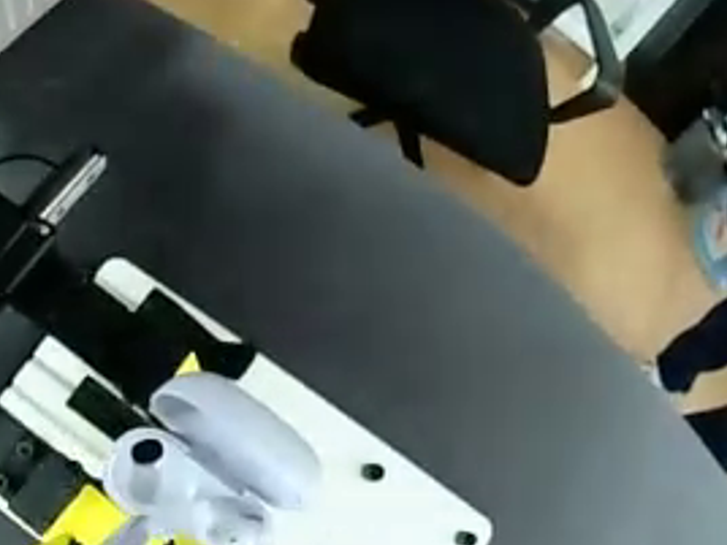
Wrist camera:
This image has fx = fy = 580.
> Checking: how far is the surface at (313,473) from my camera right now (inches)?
roughly 5.3 in
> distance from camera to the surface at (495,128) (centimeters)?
roughly 96.7 cm
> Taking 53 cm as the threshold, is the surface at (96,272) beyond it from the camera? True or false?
false
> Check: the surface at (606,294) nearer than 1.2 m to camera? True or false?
false
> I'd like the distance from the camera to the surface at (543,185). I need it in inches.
roughly 60.6 in
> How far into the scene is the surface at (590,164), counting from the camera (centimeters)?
roughly 165.7 cm
